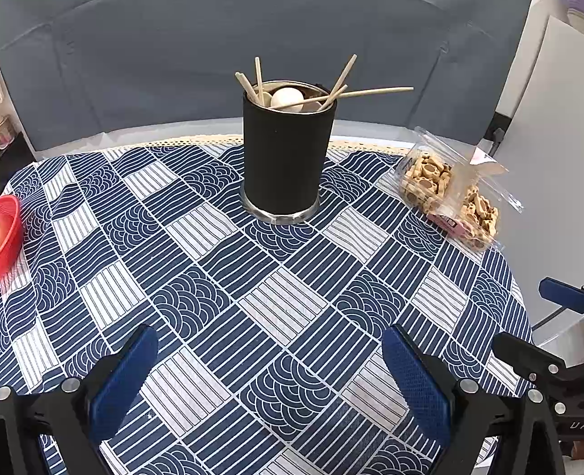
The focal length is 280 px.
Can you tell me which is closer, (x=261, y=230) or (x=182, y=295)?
(x=182, y=295)

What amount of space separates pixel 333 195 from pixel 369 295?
0.165m

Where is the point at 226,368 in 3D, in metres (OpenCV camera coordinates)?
(-0.064, 0.131, 0.253)

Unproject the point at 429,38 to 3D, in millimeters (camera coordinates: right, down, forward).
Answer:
(277, -387, 390)

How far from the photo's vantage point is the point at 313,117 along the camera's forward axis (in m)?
0.265

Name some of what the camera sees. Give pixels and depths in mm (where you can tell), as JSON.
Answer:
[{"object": "red bowl", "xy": [5, 207]}, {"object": "tabletop", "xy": [279, 297], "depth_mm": 309}, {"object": "pale spoon", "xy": [286, 98], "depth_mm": 312}, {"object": "black utensil holder", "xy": [286, 158], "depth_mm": 298}]

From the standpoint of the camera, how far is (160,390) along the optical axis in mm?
228

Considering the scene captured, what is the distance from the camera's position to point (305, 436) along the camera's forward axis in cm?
21.9

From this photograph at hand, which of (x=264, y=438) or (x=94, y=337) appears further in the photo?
(x=94, y=337)

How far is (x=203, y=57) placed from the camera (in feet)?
1.326

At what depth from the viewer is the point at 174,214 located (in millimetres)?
365

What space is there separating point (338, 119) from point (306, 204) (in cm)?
27.9

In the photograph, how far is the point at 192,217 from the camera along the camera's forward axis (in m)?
0.365

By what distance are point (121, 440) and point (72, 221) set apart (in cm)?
33.1

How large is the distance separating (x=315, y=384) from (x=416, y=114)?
0.574 metres

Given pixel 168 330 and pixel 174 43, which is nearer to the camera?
pixel 168 330

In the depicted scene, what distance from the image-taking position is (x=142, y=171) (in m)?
0.417

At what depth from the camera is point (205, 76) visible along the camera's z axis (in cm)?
43.6
